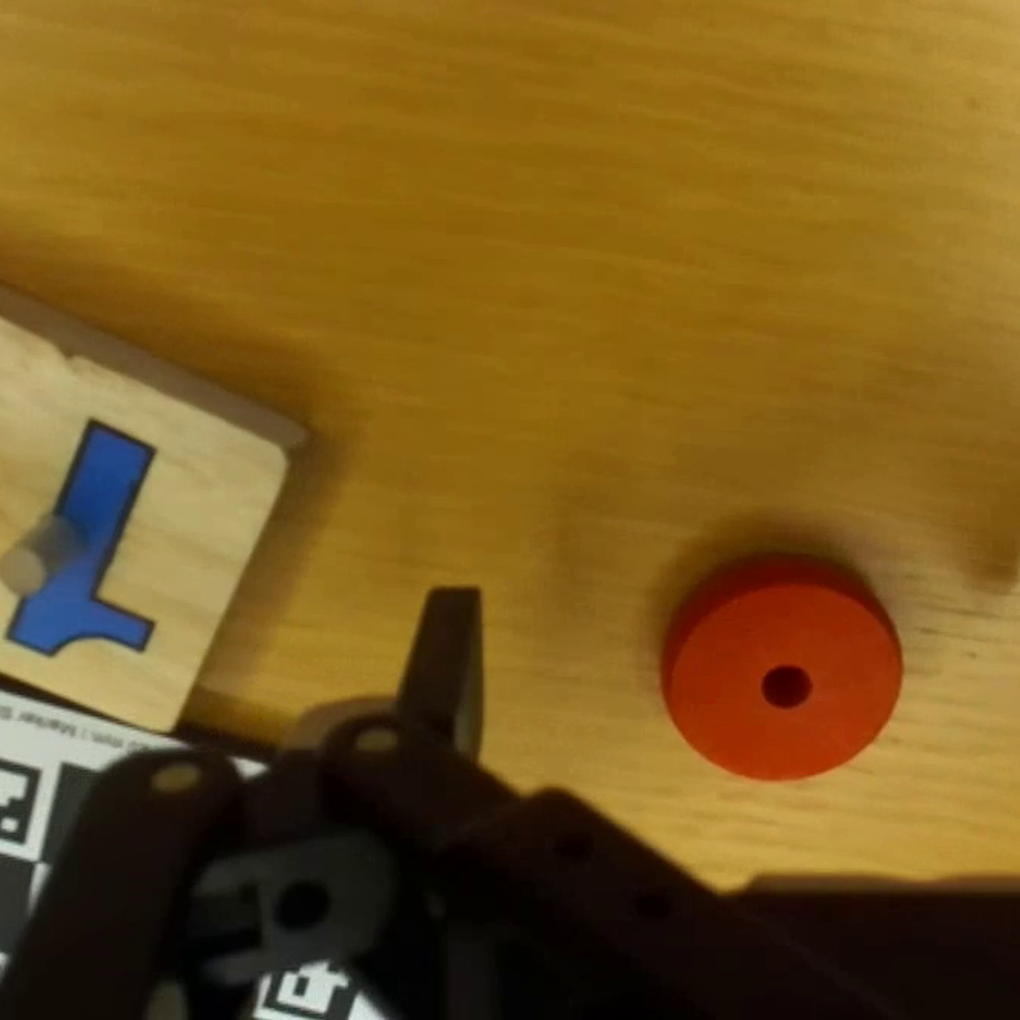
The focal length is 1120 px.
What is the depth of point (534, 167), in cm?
15.5
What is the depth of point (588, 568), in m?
0.177
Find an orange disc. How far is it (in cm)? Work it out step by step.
Position in the image: (784, 654)
Endpoints: (664, 667), (901, 667)
Size in the image = 901 - 664 = 237 px
Physical size ≈ 3.6 cm
Distance from the camera = focal length × physical size / size in the image = 1120 × 3.6 / 237 = 17.0 cm
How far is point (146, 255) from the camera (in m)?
0.160
